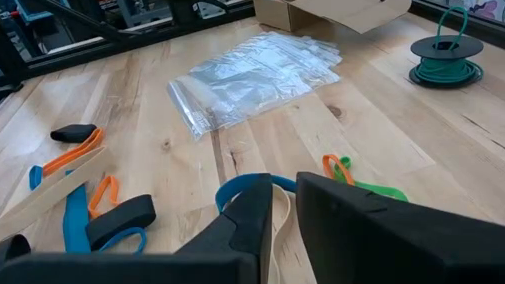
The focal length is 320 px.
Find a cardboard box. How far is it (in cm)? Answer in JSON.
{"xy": [345, 2], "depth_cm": 51.5}
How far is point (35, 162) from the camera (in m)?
0.388
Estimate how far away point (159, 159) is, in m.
0.341
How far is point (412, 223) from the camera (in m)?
0.055
